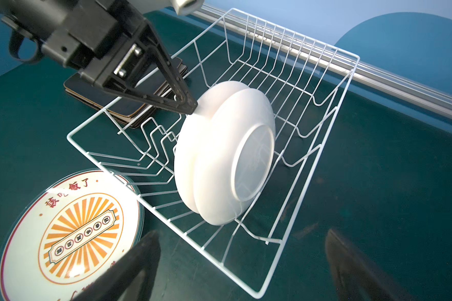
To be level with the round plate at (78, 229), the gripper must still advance 14 cm.
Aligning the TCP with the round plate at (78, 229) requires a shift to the left.
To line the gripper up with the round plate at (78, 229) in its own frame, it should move 28 cm to the left and 17 cm down.
